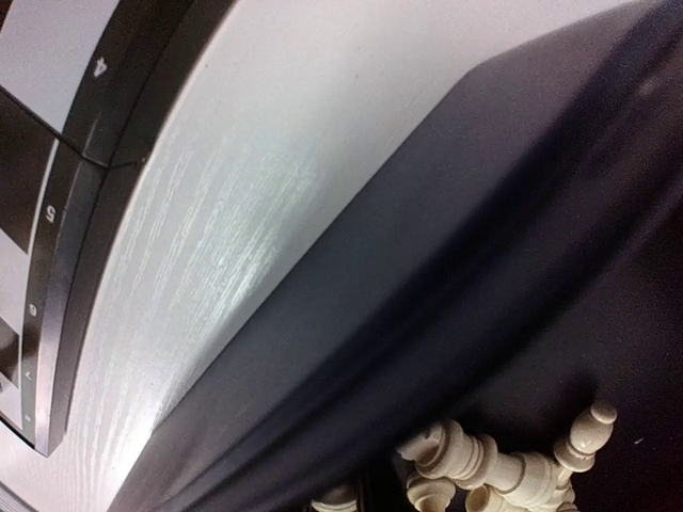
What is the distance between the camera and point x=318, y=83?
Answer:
about 0.064 metres
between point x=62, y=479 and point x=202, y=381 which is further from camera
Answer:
point x=62, y=479
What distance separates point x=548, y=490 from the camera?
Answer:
about 0.080 metres
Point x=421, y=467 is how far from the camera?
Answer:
about 0.081 metres
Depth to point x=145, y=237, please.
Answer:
about 0.079 metres
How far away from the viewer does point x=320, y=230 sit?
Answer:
about 0.075 metres
